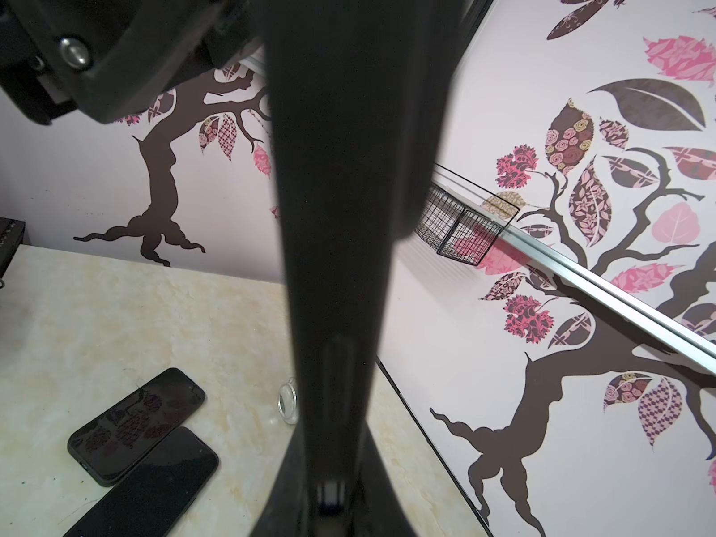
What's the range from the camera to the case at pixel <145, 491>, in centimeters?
31.9

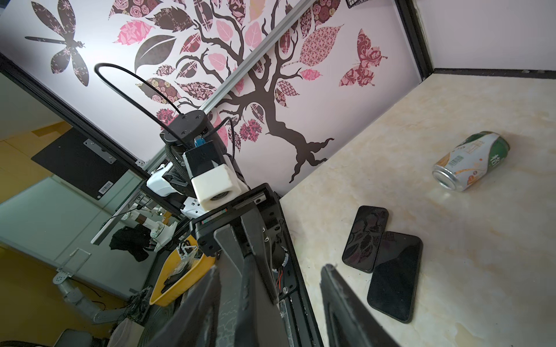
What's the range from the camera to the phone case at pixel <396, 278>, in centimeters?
37.1

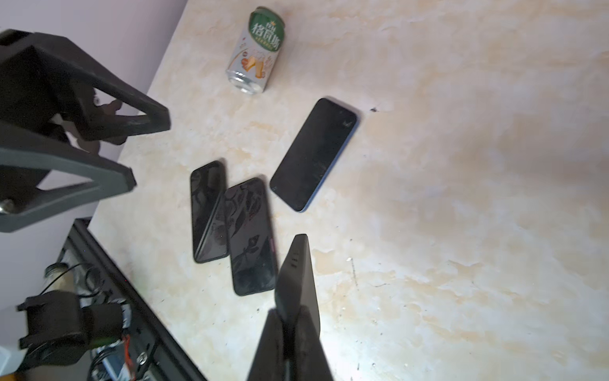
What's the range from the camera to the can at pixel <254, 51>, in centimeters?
38.3

